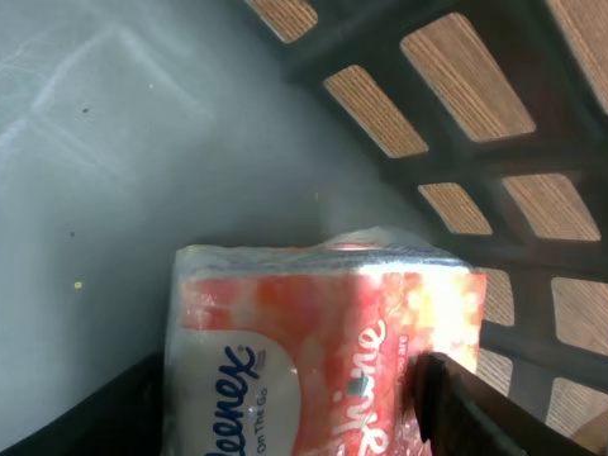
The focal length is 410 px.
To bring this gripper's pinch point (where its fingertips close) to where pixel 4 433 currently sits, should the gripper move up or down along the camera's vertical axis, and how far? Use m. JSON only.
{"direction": "down", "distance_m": 0.019}

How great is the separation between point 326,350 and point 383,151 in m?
0.091

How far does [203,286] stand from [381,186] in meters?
0.093

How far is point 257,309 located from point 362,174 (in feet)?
0.275

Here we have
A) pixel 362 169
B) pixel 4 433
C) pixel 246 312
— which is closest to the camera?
pixel 246 312

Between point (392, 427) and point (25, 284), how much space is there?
3.69 inches

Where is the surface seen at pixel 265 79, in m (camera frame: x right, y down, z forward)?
(-0.012, -0.047, 0.129)

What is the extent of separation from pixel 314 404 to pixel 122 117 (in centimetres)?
8.8

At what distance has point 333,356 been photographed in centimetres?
8.2

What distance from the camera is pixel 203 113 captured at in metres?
0.121

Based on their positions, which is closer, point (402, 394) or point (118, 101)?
point (402, 394)

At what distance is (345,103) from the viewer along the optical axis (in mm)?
143

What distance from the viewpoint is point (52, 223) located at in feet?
0.340

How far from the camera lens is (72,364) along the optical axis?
10.9 centimetres

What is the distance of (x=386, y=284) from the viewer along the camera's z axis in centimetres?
8.5

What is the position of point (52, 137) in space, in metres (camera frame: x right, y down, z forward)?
(-0.064, -0.023, 0.103)

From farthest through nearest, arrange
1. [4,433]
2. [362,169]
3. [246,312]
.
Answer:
1. [362,169]
2. [4,433]
3. [246,312]

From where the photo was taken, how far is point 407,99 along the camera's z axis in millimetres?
154

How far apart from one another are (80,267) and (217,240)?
3.8cm

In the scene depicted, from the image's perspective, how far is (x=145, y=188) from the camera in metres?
0.114

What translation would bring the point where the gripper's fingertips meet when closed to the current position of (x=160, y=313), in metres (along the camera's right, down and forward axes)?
(-0.040, -0.009, 0.025)

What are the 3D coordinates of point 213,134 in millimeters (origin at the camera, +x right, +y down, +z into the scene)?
(-27, -28, 123)

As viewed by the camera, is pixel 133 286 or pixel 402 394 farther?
pixel 133 286

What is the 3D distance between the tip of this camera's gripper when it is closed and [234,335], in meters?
0.023

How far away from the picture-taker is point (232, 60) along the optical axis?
0.406ft

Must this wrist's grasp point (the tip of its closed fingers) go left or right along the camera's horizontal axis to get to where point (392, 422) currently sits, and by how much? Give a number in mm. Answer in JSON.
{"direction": "right", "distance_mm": 20}

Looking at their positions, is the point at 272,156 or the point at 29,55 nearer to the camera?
the point at 29,55
